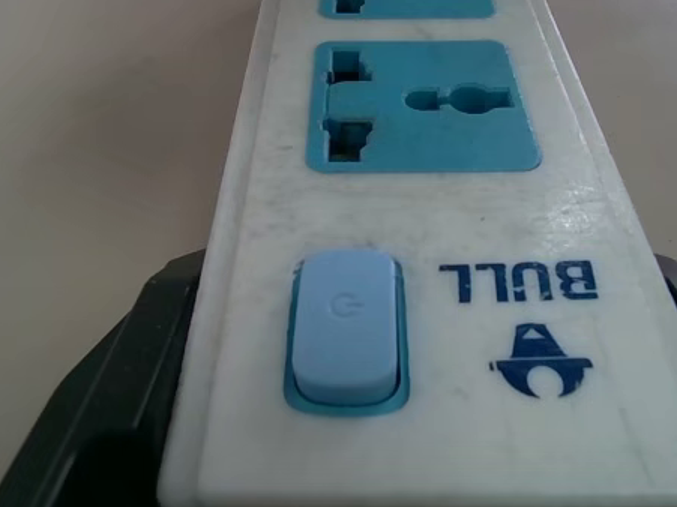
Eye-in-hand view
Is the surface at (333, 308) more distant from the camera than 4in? no
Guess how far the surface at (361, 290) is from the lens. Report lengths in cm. Looks like 6.6cm.
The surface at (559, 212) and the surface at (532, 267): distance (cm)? My estimate is 1.0cm.
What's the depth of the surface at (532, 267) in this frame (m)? The depth is 0.071m.
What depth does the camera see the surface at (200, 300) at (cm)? Roughly 7.2cm from the viewpoint.
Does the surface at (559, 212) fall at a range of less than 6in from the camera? yes
